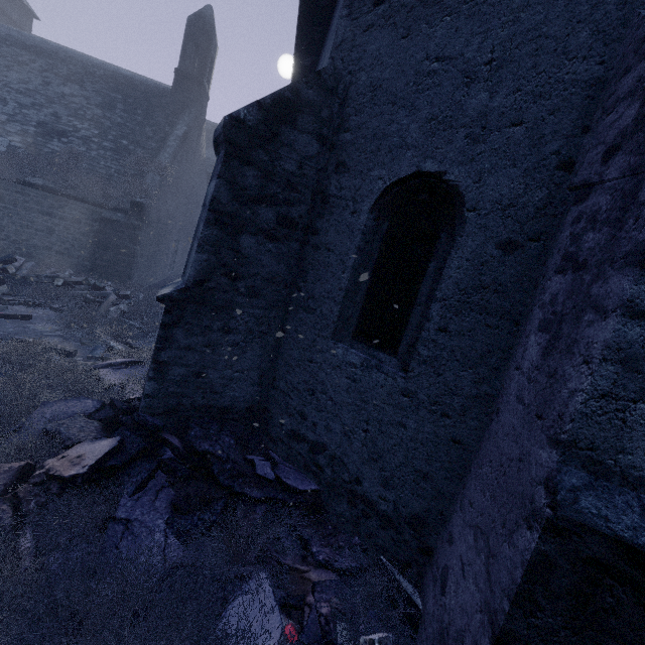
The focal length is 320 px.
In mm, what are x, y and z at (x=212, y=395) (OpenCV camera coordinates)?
(-1351, 894, 3947)

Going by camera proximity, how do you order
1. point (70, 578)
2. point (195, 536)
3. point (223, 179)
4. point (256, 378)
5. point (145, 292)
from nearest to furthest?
point (70, 578) < point (195, 536) < point (223, 179) < point (256, 378) < point (145, 292)

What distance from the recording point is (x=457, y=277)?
2.88m

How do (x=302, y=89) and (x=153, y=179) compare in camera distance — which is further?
(x=153, y=179)

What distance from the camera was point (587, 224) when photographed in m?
2.03

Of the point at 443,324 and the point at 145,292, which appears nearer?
the point at 443,324

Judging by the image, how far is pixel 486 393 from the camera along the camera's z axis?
269cm

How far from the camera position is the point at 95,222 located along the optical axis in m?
11.1

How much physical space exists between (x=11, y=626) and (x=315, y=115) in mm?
4860

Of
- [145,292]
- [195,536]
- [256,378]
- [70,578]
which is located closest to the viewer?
[70,578]

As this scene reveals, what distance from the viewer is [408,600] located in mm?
2809

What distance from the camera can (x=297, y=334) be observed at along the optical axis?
13.2 feet

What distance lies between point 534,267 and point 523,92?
144 cm

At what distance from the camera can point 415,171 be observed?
3.16 m

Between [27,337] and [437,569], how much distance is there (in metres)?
7.72

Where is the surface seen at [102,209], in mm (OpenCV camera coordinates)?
(-7580, -3903, 11102)

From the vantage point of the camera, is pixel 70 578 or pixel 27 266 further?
pixel 27 266

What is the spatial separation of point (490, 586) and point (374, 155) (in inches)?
145

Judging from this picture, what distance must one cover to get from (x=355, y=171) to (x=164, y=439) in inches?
143

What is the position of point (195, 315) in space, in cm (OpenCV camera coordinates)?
(-142, -7, 359)

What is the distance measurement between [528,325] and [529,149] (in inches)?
55.6

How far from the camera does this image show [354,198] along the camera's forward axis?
359cm

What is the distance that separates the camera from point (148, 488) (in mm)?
3025
